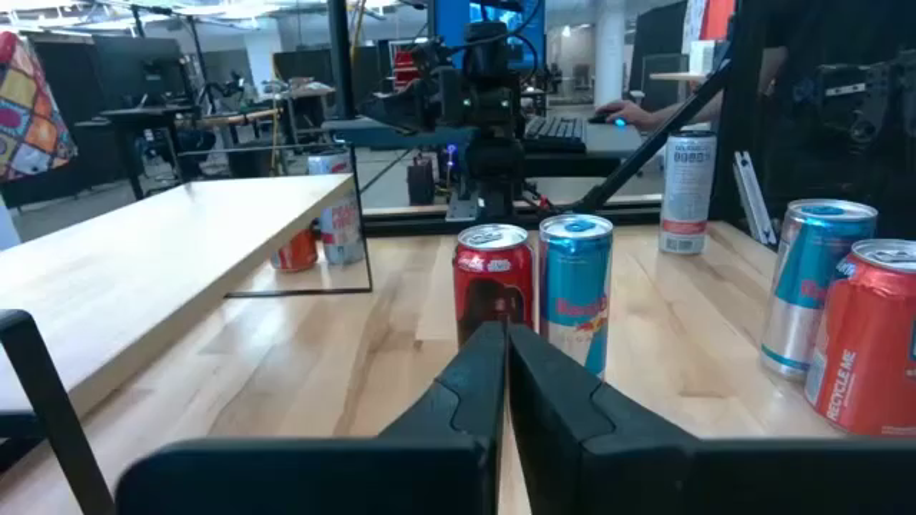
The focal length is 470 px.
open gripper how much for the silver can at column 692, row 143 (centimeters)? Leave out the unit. 5.4
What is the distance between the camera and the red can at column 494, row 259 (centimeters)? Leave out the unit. 33.6
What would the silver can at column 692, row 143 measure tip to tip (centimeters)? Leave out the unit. 15.5
